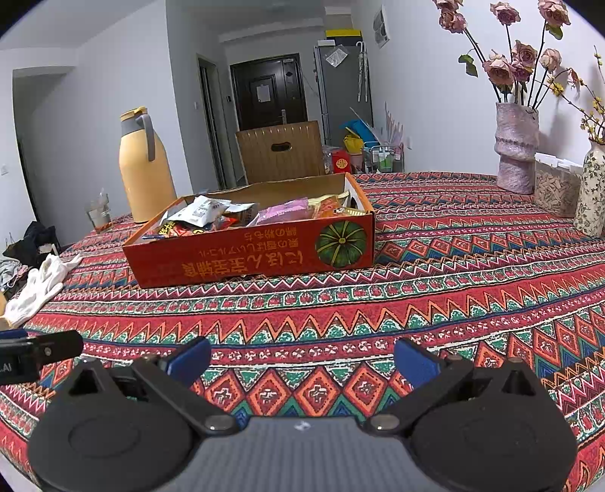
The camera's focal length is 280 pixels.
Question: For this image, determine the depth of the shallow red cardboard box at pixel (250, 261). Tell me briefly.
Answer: Depth: 0.332m.

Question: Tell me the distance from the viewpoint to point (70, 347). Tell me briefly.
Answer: Point (70, 347) sits about 0.132m away.

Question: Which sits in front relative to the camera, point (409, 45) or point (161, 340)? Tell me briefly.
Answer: Closer: point (161, 340)

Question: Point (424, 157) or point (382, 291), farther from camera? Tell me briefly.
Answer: My answer is point (424, 157).

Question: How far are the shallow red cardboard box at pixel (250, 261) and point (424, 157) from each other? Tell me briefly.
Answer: 1.618m or so.

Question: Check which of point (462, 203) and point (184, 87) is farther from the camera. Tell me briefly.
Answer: Point (184, 87) is farther.

